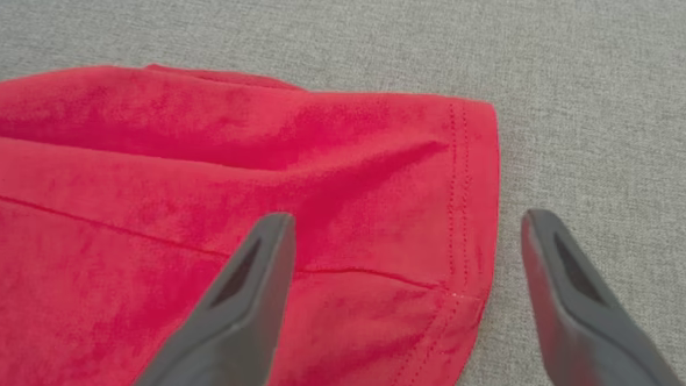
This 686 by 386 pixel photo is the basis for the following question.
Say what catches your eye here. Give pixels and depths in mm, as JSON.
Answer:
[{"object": "red cloth", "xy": [30, 238], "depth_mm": 197}]

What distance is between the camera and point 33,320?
191 millimetres

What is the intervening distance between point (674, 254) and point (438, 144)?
97 millimetres

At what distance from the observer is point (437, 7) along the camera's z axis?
0.271m

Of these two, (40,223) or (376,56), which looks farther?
(376,56)

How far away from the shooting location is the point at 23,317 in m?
0.191

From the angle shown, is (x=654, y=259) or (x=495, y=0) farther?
(x=495, y=0)

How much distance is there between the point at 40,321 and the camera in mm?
191

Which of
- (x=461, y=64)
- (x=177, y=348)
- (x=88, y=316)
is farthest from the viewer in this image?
(x=461, y=64)

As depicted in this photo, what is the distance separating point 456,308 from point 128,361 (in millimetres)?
105

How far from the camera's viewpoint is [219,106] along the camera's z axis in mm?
222

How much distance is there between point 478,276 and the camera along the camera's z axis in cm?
18.8

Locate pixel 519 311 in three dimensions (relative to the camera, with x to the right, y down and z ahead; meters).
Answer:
(0.060, 0.040, 0.188)

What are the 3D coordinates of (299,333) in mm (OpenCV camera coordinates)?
(-13, 43, 179)

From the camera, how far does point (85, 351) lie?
189mm

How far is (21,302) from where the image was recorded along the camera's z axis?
0.632 ft

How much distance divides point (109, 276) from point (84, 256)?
0.41 inches
